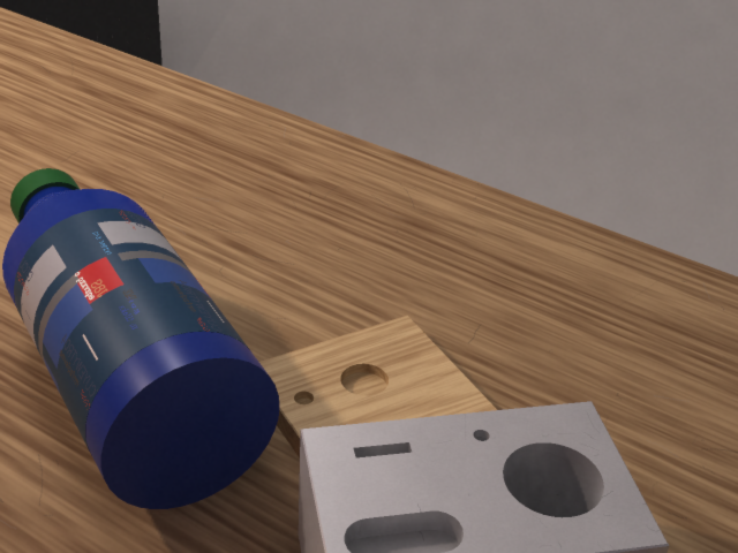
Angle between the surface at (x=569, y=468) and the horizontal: 90°
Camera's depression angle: 36°
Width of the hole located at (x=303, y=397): 0.8 cm
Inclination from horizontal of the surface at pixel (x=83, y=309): 35°
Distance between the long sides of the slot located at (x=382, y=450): 0.4 cm
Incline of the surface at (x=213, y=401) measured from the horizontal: 90°
